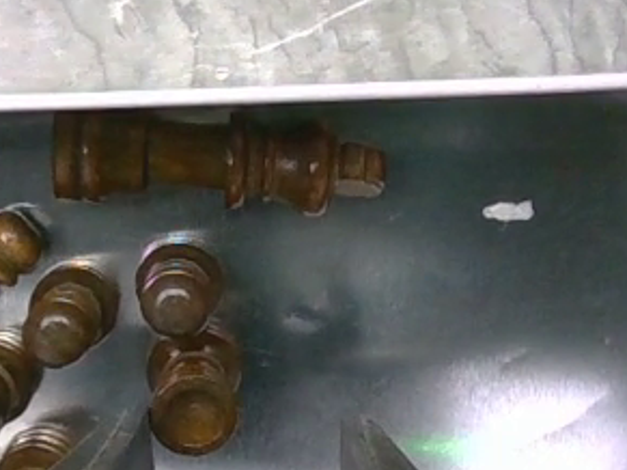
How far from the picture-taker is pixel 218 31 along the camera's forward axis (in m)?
0.167

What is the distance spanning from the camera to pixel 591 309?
17.8cm

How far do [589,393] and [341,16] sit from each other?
0.085 meters

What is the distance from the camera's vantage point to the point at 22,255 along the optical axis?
15.7cm

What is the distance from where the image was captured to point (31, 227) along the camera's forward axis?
0.526 feet

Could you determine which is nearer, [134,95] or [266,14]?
[134,95]

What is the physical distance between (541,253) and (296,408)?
54mm

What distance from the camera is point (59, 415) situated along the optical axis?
17.3 cm

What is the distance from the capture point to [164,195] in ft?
0.553

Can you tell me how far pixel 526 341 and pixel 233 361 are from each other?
0.185ft

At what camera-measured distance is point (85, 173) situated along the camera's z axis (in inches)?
5.99

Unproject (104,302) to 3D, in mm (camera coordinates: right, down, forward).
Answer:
(-37, 12, 163)

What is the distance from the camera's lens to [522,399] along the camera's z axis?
0.180 meters

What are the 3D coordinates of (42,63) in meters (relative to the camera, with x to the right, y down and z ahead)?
(-0.048, -0.030, 0.165)

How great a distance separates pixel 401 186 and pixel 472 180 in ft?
0.043

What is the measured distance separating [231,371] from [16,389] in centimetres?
3.7

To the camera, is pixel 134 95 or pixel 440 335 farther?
pixel 440 335

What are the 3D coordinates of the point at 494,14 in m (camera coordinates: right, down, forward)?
(0.032, -0.039, 0.171)

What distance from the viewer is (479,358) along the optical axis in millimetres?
178

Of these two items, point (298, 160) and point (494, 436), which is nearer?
point (298, 160)

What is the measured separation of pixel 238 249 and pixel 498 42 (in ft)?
0.195
